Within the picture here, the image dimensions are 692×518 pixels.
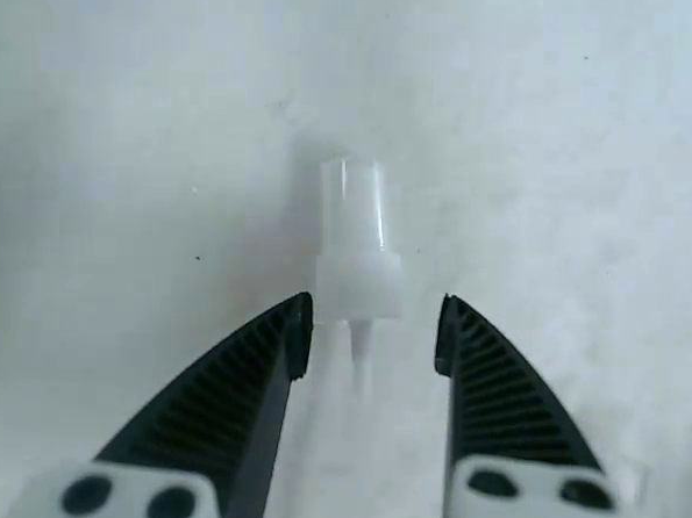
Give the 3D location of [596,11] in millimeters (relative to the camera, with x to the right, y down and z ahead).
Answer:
(84, -84, 176)

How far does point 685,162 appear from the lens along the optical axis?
0.563 ft

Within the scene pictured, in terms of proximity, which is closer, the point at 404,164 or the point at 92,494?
the point at 92,494

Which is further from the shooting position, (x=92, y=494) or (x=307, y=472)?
(x=307, y=472)

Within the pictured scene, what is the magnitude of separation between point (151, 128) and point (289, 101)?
0.129 feet

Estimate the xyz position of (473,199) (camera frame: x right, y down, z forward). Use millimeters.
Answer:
(39, -18, 158)

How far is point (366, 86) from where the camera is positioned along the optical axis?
6.24 inches

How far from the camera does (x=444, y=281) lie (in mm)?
152

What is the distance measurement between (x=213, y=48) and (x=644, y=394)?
16.3cm

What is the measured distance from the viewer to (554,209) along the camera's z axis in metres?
0.161

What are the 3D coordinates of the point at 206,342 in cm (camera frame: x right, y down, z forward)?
(-3.7, 2.2, 13.9)

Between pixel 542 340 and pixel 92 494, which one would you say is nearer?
pixel 92 494

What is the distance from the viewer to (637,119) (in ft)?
0.563

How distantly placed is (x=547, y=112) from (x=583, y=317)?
0.066 metres

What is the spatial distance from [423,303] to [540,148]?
0.063 m

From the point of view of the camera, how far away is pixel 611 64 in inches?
6.83

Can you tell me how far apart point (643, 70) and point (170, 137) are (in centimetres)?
15.5

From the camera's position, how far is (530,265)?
15.7cm

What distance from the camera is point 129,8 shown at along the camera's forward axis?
151mm

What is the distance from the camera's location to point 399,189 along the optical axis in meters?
0.154

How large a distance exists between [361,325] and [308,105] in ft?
0.218
